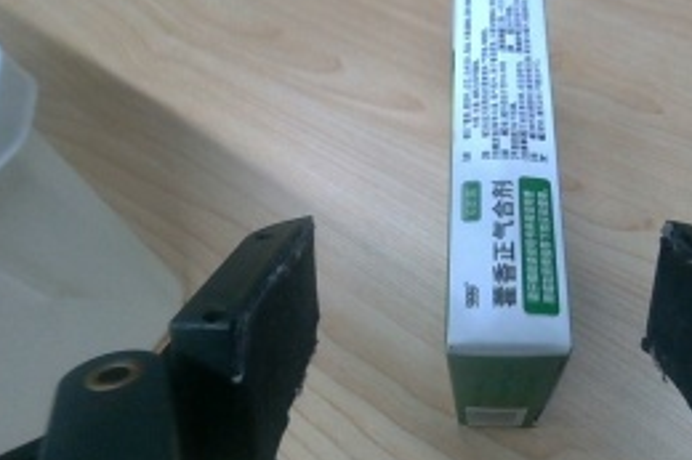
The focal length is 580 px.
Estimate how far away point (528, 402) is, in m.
0.17
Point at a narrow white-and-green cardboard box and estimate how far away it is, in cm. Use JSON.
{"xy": [507, 182], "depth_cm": 14.4}
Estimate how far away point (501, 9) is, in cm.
17.3
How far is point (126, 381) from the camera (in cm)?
6.6
